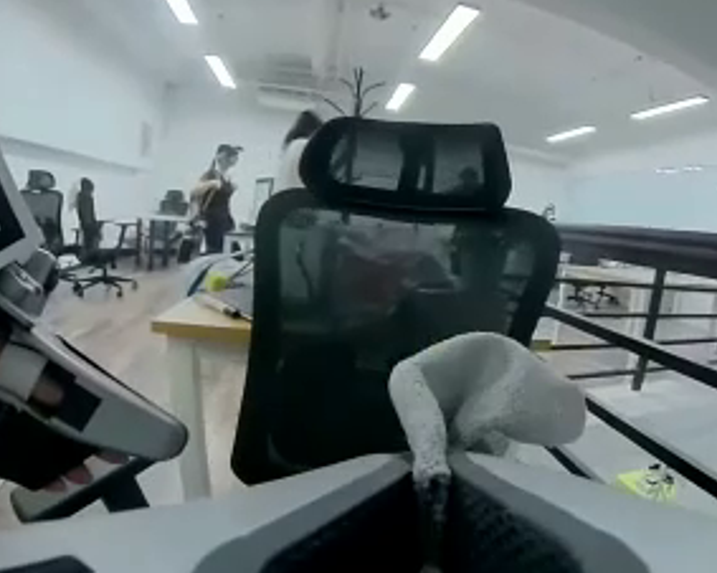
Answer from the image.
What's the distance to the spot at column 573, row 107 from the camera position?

424 cm or so.

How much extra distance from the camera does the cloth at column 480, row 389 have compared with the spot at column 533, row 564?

6 cm, approximately.

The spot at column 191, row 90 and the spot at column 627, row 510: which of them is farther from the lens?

The spot at column 191, row 90 is deeper.

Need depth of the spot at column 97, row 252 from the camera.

370 cm.

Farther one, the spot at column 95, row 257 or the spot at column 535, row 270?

The more distant is the spot at column 95, row 257.

